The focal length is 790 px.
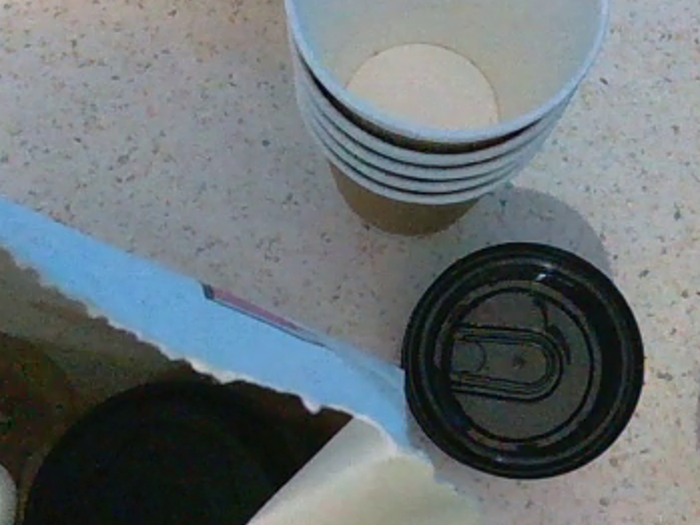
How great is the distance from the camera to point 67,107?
362 mm

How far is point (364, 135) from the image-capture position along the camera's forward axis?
22.4cm

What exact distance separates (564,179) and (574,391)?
0.10m

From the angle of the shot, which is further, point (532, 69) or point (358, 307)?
point (358, 307)

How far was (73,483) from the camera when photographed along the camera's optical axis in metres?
0.21

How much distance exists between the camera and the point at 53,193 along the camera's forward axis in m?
0.35

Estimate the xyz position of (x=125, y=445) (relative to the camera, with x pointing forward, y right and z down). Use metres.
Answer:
(0.215, -0.062, 0.051)

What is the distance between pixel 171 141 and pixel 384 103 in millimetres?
108

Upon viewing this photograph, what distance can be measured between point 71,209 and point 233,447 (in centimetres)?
18.1

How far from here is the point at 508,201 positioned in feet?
1.16

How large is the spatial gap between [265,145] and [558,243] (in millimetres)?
137

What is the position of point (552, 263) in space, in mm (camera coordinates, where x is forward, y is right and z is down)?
(299, 78, 1)

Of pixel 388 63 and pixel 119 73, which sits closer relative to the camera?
pixel 388 63

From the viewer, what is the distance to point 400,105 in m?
0.30

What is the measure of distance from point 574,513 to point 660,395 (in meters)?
0.06

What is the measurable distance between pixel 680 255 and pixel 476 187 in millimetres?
146

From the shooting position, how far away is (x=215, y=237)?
1.137ft

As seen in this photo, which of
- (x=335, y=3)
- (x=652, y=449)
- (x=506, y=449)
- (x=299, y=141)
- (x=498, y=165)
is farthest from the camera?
(x=299, y=141)

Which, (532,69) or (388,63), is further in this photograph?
(388,63)

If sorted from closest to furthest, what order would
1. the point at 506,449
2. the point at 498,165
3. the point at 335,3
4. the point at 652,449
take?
the point at 498,165 < the point at 335,3 < the point at 506,449 < the point at 652,449

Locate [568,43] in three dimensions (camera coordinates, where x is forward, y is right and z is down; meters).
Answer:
(0.230, 0.063, -0.063)

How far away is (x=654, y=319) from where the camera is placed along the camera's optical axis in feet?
1.11

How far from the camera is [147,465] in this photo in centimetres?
21.3
